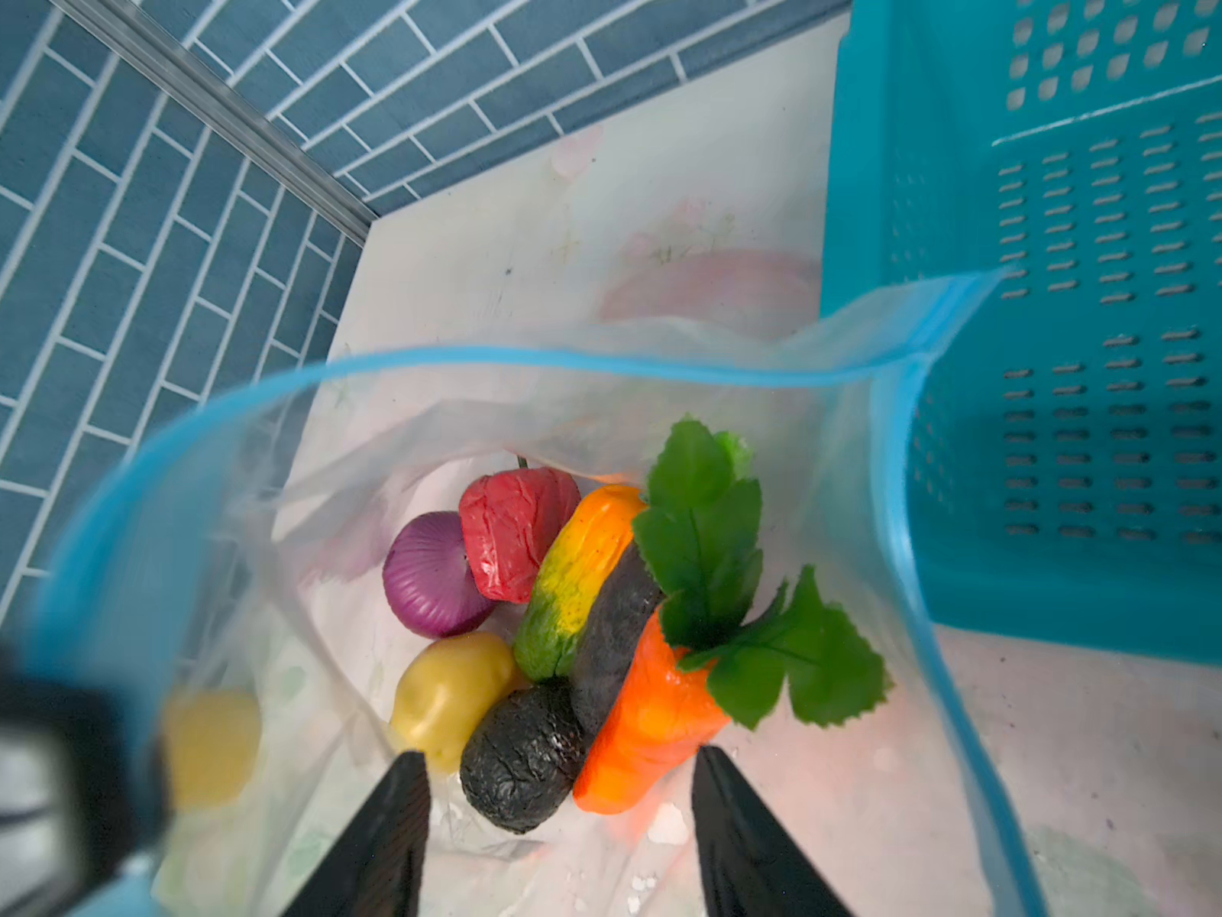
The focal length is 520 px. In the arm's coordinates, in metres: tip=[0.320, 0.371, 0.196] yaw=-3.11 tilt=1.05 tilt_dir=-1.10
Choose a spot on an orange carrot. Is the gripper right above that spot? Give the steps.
Orange carrot: at (647, 713)
Going straight down, the gripper lands at: (547, 776)
Offset right in the picture ~ -0.015 m (measured parallel to the ground, though from here the point appears right of the landing spot)
Offset up in the picture ~ 0.012 m
Picture right, in the arm's axes = (cos(yaw), sin(yaw)) = (cos(-3.11), sin(-3.11)) = (-1.000, -0.032)
Picture up, in the arm's axes = (-sin(yaw), cos(yaw)) = (0.032, -1.000)
Move = offset right * picture right + offset up * picture up = -0.015 * (-1.000, -0.032) + 0.012 * (0.032, -1.000) = (0.015, -0.012) m
Target = tip + move = (0.320, 0.371) + (0.015, -0.012) = (0.335, 0.359) m
Distance to move = sqrt(0.015**2 + (-0.012)**2) = 0.019 m
Lined up (within 0.02 m)? 0.019 < 0.02, so yes
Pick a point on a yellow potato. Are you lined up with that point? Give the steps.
Yellow potato: at (449, 691)
Going straight down, the gripper lands at: (547, 776)
Offset right in the picture ~ -0.154 m
Offset up in the picture ~ 0.027 m
Picture right, in the arm's axes = (cos(yaw), sin(yaw)) = (cos(-3.11), sin(-3.11)) = (-1.000, -0.032)
Picture up, in the arm's axes = (-sin(yaw), cos(yaw)) = (0.032, -1.000)
Move = offset right * picture right + offset up * picture up = -0.154 * (-1.000, -0.032) + 0.027 * (0.032, -1.000) = (0.155, -0.022) m
Target = tip + move = (0.320, 0.371) + (0.155, -0.022) = (0.475, 0.349) m
Distance to move = sqrt(0.155**2 + (-0.022)**2) = 0.157 m
Lined up (within 0.02 m)? 0.157 >= 0.02, so no
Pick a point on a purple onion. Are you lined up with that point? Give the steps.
Purple onion: at (434, 577)
Going straight down, the gripper lands at: (547, 776)
Offset right in the picture ~ -0.172 m
Offset up in the picture ~ 0.087 m
Picture right, in the arm's axes = (cos(yaw), sin(yaw)) = (cos(-3.11), sin(-3.11)) = (-1.000, -0.032)
Picture up, in the arm's axes = (-sin(yaw), cos(yaw)) = (0.032, -1.000)
Move = offset right * picture right + offset up * picture up = -0.172 * (-1.000, -0.032) + 0.087 * (0.032, -1.000) = (0.175, -0.081) m
Target = tip + move = (0.320, 0.371) + (0.175, -0.081) = (0.495, 0.290) m
Distance to move = sqrt(0.175**2 + (-0.081)**2) = 0.193 m
Lined up (within 0.02 m)? 0.193 >= 0.02, so no
